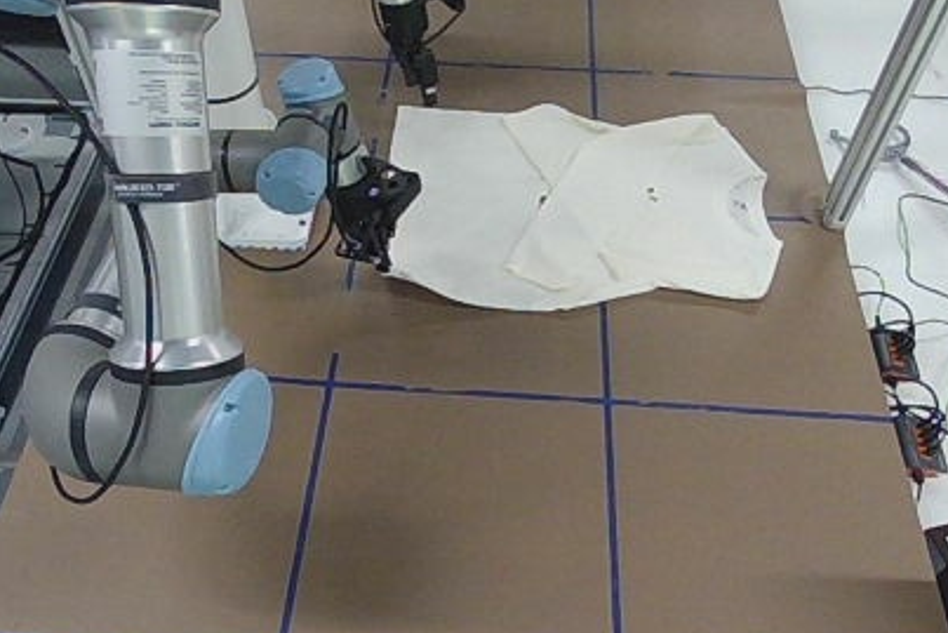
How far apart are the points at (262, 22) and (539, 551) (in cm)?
129.3
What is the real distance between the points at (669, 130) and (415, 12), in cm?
50.0
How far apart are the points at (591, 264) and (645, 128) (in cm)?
34.6
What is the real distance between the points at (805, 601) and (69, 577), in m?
0.910
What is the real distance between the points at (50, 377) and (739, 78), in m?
1.432
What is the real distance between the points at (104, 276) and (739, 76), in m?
1.327
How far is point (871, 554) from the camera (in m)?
1.100
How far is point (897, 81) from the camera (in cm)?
121.1
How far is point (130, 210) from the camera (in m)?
0.694
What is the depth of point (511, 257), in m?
1.391
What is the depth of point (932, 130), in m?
1.761
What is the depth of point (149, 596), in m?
1.067
